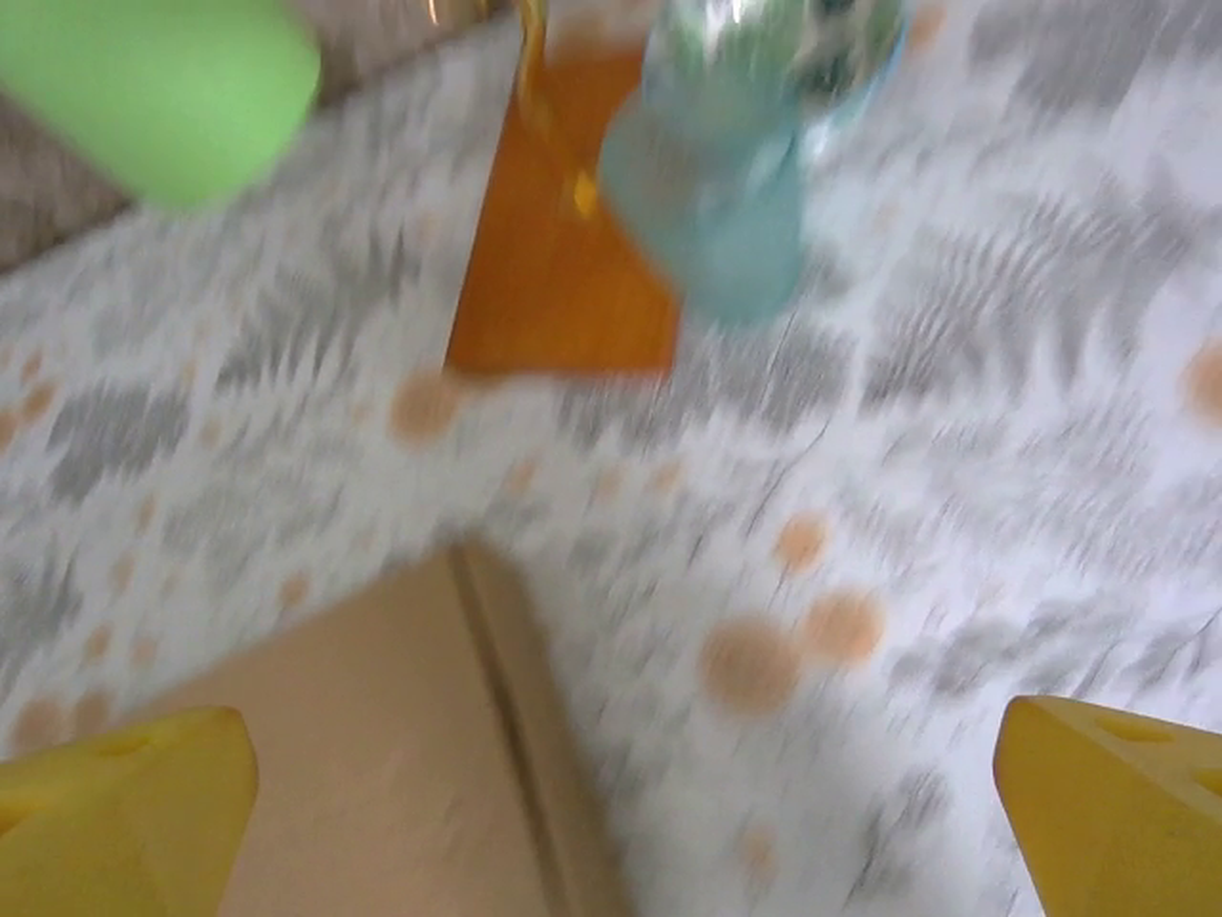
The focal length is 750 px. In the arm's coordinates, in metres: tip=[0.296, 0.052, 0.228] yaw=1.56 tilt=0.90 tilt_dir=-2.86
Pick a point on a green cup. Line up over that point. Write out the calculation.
Green cup: at (184, 96)
Where the gripper would land: (823, 764)
Error right in the picture: about -0.137 m
Error up in the picture: about 0.183 m
Picture right, in the arm's axes = (cos(yaw), sin(yaw)) = (cos(1.56), sin(1.56)) = (0.011, 1.000)
Picture up, in the arm's axes = (-sin(yaw), cos(yaw)) = (-1.000, 0.011)
Move = error right * picture right + error up * picture up = -0.137 * (0.011, 1.000) + 0.183 * (-1.000, 0.011) = (-0.185, -0.135) m
Target = tip + move = (0.296, 0.052) + (-0.185, -0.135) = (0.111, -0.083) m
Distance to move = sqrt((-0.185)^2 + (-0.135)^2) = 0.229 m
Already lined up (within 0.02 m)? 0.229 >= 0.02, so no
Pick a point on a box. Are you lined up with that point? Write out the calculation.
Box: at (426, 791)
Where the gripper would land: (823, 764)
Error right in the picture: about -0.138 m
Error up in the picture: about -0.006 m
Picture right, in the arm's axes = (cos(yaw), sin(yaw)) = (cos(1.56), sin(1.56)) = (0.011, 1.000)
Picture up, in the arm's axes = (-sin(yaw), cos(yaw)) = (-1.000, 0.011)
Move = error right * picture right + error up * picture up = -0.138 * (0.011, 1.000) + (-0.006) * (-1.000, 0.011) = (0.004, -0.138) m
Target = tip + move = (0.296, 0.052) + (0.004, -0.138) = (0.300, -0.086) m
Distance to move = sqrt(0.004^2 + (-0.138)^2) = 0.138 m
Lined up (within 0.02 m)? 0.138 >= 0.02, so no
